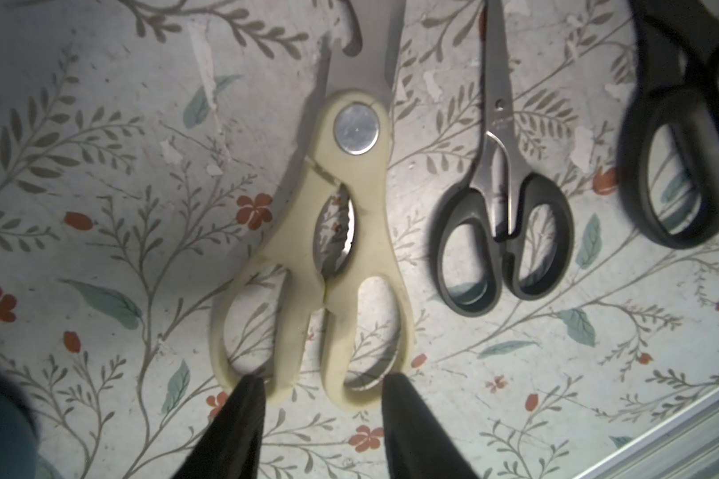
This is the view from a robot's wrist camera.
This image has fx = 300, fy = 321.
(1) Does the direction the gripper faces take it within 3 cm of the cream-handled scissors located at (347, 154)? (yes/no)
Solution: no
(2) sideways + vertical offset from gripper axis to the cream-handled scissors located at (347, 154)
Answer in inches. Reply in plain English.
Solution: Aligning the claw with the cream-handled scissors located at (347, 154) in gripper coordinates takes 0.4 in to the right and 2.3 in up.
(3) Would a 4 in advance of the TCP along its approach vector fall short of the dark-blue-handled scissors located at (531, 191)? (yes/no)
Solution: no
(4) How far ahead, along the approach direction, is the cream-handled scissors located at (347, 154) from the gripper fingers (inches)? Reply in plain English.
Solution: Along where the gripper points, the separation between its tips and the cream-handled scissors located at (347, 154) is 1.6 in.
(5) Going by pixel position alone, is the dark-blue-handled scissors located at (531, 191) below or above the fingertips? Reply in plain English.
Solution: The dark-blue-handled scissors located at (531, 191) appears above the fingertips in the frame.
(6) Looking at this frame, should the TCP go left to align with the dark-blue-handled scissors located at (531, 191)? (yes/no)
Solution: no
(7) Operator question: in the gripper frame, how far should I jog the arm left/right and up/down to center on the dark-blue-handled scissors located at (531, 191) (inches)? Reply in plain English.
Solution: The alignment correction needed for the dark-blue-handled scissors located at (531, 191) in the gripper's frame is 3.2 in to the right and 1.8 in up.
